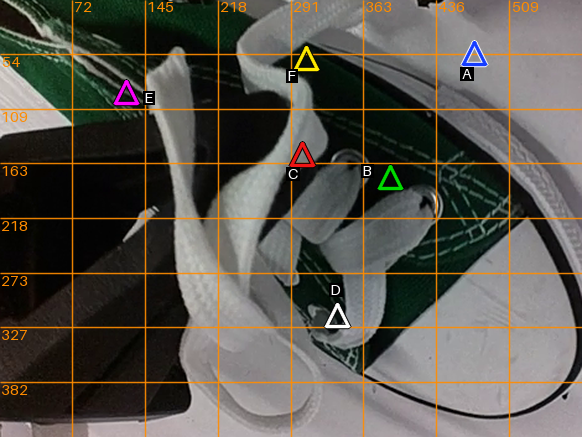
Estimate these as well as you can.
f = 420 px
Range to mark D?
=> 10.9 centimetres
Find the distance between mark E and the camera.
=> 10.7 centimetres
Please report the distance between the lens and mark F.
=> 9.7 centimetres
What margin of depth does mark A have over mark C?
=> 4.0 centimetres
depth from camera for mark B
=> 9.1 centimetres
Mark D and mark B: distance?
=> 4.0 centimetres
